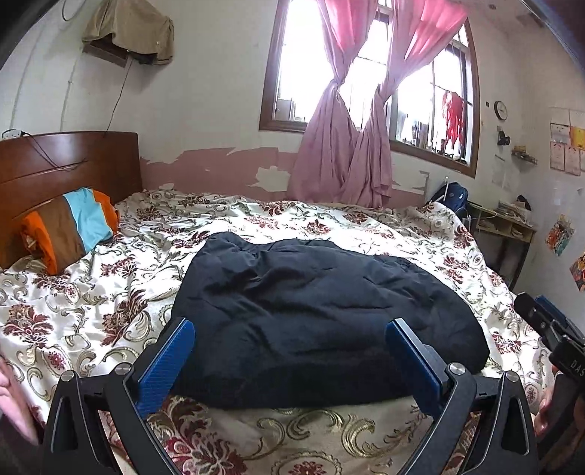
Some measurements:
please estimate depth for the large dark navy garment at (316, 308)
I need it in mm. Roughly 288mm
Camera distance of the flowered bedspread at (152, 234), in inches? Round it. Roughly 33in
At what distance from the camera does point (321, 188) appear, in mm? Roughly 1439mm
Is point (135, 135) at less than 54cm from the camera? No
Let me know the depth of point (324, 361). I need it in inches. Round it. Roughly 9in
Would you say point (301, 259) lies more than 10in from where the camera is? Yes
